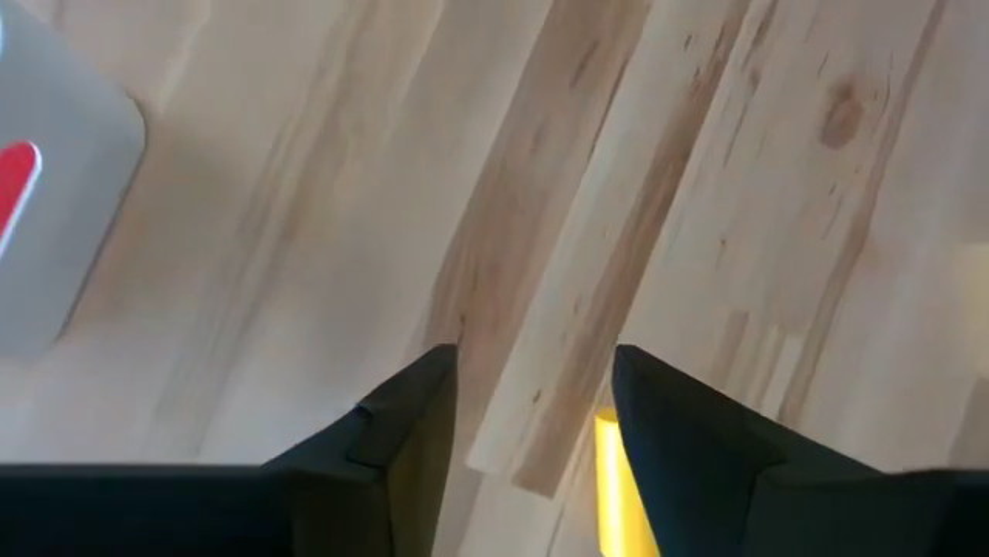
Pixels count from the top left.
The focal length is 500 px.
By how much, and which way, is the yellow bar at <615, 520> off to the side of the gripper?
I'd say 4.3 centimeters right.
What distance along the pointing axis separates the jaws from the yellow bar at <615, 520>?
Estimated 7.8 centimeters.
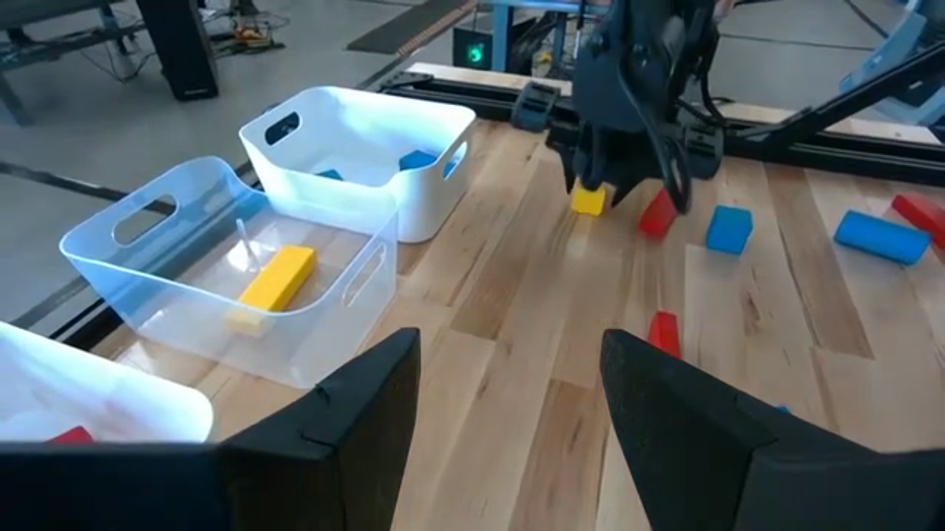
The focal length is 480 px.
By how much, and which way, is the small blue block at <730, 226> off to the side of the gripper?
I'd say 21.6 centimeters right.
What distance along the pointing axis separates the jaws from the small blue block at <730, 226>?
Estimated 31.7 centimeters.
